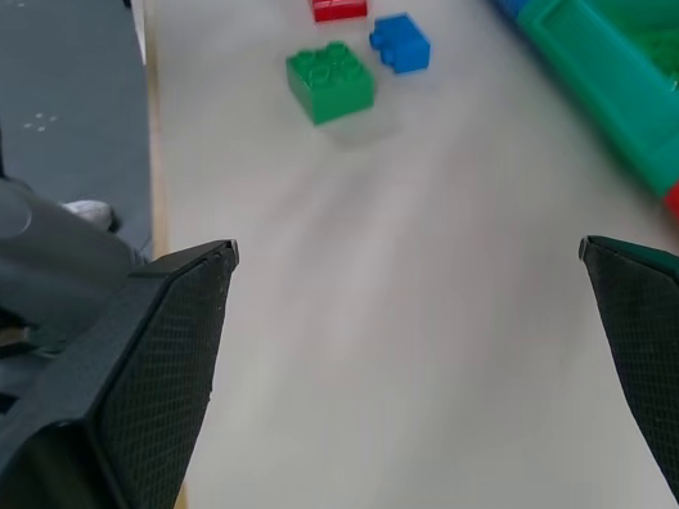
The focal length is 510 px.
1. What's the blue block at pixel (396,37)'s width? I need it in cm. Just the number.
2.5
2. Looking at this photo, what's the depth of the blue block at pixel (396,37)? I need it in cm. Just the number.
26.6
